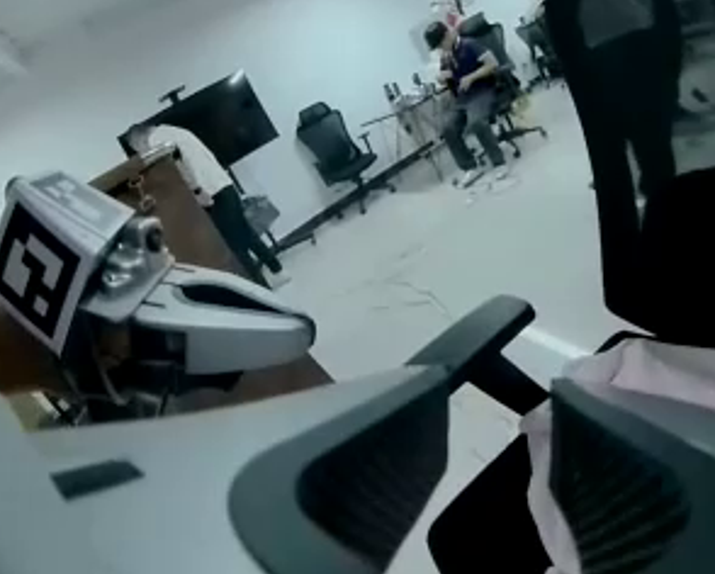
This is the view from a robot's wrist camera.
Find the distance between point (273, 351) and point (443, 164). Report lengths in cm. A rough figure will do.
My estimate is 370 centimeters.
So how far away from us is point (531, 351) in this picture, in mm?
About 1219 millimeters from the camera.
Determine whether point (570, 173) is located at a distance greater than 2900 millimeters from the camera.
No
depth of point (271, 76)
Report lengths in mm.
Somewhere near 3599 millimeters.
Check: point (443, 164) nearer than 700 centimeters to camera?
Yes
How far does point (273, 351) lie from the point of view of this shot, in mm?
Looks like 237 millimeters.
